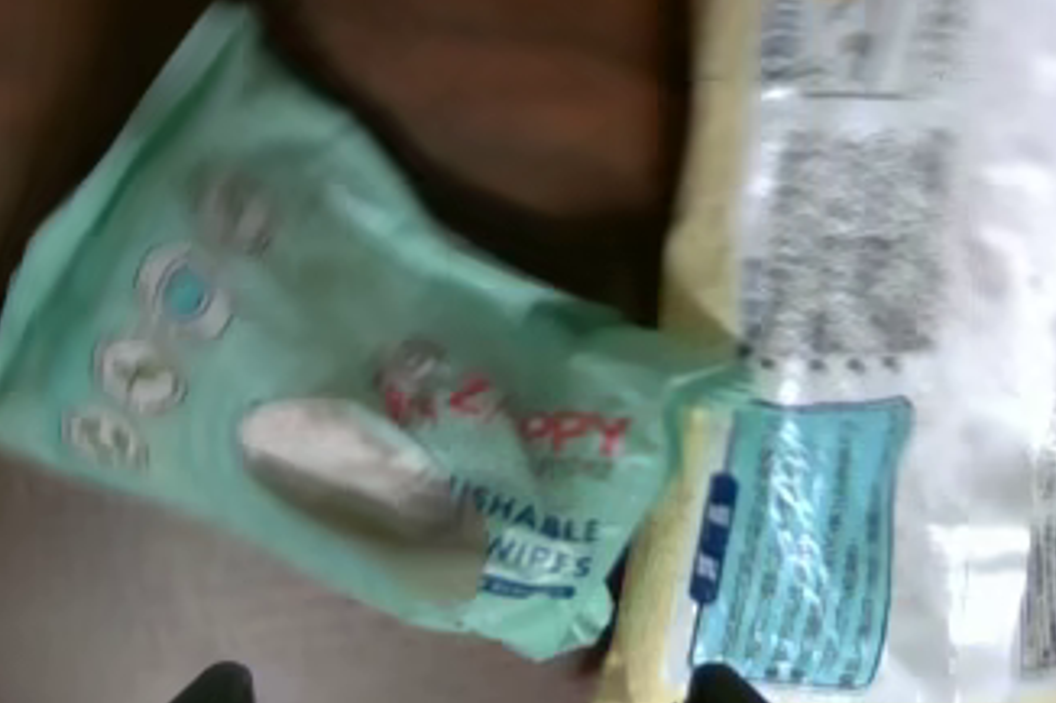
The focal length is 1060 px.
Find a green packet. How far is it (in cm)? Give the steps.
Position in the image: (267, 357)
Edges: (73, 195), (603, 584)
Size in the image = sqrt((603 - 73)^2 + (584 - 195)^2) = 657 px
True size ≈ 10.1 cm
Depth = focal length * true size / size in the image = 1060 * 10.1 / 657 = 16.3 cm
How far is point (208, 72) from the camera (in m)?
0.16
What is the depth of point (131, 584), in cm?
19.2
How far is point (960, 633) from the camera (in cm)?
19.0
